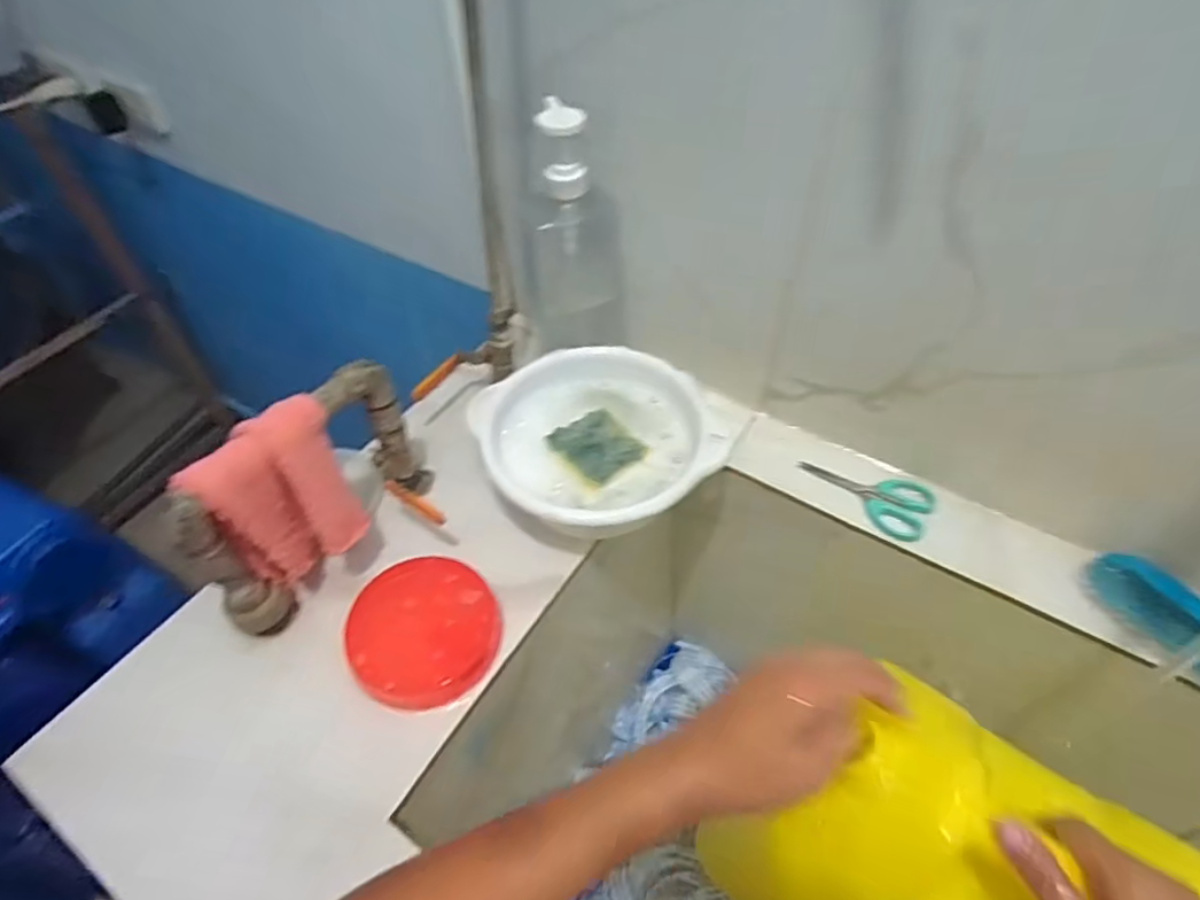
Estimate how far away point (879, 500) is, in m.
0.614
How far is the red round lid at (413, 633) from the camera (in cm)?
52.2
